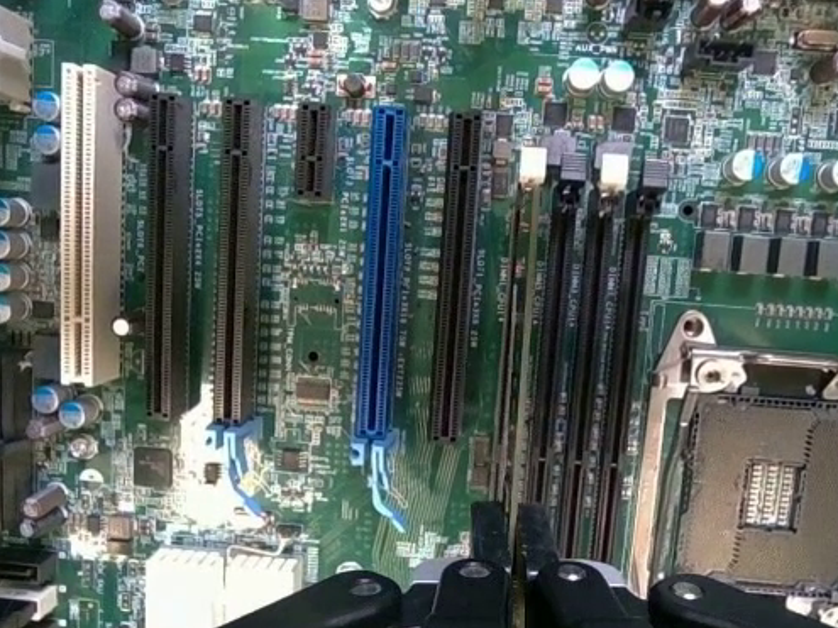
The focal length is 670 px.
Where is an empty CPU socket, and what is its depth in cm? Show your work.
Location: (779, 481)
Endpoints: (761, 585), (782, 400)
Apparent size = sqrt((782 - 761)**2 + (585 - 400)**2) = 186 px
Physical size ~ 5.6 cm
Distance = focal length * physical size / apparent size = 670 * 5.6 / 186 = 20.2 cm
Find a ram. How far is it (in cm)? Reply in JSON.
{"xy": [510, 346], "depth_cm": 19.1}
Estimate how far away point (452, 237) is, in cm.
18.2
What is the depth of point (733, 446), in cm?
19.2
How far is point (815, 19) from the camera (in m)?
0.179
